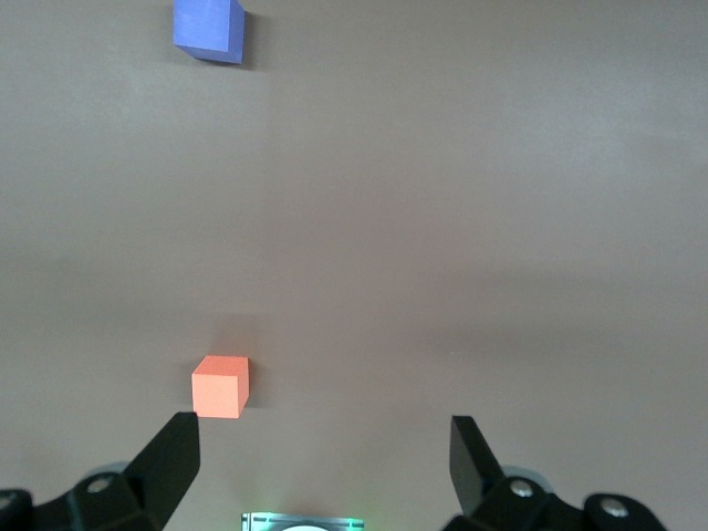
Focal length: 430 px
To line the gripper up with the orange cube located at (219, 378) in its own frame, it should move 17 cm to the left and 13 cm down.
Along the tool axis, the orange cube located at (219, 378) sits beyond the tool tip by 39 cm.
